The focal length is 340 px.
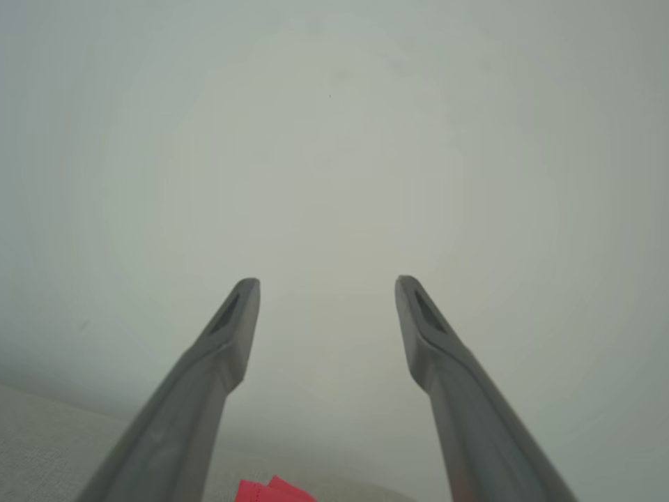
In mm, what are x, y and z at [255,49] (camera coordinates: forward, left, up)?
(369, 81, 208)

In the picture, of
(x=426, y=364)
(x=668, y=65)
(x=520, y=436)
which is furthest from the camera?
(x=668, y=65)

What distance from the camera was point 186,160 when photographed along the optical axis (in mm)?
406

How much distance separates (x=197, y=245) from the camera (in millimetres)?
433

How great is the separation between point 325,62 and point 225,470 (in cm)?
42.8

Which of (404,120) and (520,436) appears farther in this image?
(404,120)

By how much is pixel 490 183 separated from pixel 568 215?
99mm

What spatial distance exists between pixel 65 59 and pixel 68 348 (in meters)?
0.36

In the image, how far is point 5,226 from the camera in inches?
16.81

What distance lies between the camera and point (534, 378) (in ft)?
1.45

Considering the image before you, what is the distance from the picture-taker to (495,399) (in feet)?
0.22

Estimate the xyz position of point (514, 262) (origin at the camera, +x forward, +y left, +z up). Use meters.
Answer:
(0.409, -0.217, -0.014)

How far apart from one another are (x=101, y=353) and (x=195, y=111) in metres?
0.35

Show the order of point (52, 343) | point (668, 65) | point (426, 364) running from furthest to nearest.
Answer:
point (52, 343)
point (668, 65)
point (426, 364)

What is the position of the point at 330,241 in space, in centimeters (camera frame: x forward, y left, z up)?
(42.7, 0.4, 1.2)

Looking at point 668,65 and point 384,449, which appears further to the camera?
point 384,449

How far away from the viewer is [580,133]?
1.216 feet

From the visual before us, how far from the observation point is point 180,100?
388mm

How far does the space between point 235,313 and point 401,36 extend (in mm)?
364

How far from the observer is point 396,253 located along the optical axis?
0.42 metres

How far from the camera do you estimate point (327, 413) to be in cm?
48.9

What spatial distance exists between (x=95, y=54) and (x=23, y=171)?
0.549 ft

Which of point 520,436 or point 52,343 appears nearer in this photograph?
point 520,436
